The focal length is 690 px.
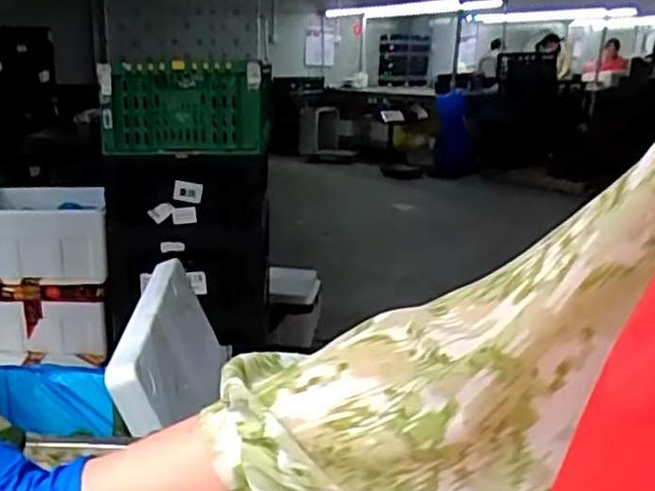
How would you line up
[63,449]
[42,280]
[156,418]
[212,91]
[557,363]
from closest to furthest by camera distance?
[557,363] → [63,449] → [156,418] → [212,91] → [42,280]

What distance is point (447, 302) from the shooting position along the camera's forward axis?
33.0 centimetres

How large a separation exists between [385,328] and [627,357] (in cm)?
12.3

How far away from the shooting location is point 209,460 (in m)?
0.324

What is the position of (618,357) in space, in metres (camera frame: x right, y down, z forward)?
(0.094, 0.037, 0.242)

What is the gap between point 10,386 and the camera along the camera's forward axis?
1.106 metres

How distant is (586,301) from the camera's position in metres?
0.256

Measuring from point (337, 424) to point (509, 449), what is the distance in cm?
7.2

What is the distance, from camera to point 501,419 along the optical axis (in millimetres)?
278

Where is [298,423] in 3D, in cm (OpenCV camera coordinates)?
(-1.4, 8.3, 31.9)

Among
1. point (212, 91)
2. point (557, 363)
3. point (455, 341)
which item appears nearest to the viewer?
point (557, 363)

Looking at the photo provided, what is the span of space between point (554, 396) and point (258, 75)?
138.0 cm

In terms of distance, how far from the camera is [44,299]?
211.0cm

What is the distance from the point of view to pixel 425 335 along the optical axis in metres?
0.317

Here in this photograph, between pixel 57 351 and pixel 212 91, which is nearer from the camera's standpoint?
pixel 212 91

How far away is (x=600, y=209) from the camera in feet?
0.938

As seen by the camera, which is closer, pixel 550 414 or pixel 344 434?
pixel 550 414

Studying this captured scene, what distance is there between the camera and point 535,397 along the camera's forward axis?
27.3 cm

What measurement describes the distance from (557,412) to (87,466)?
0.232 m

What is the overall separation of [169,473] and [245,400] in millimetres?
55

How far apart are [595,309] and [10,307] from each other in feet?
7.170

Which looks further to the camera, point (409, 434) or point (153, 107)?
point (153, 107)

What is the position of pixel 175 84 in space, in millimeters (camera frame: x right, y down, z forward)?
(-384, -406, 1711)
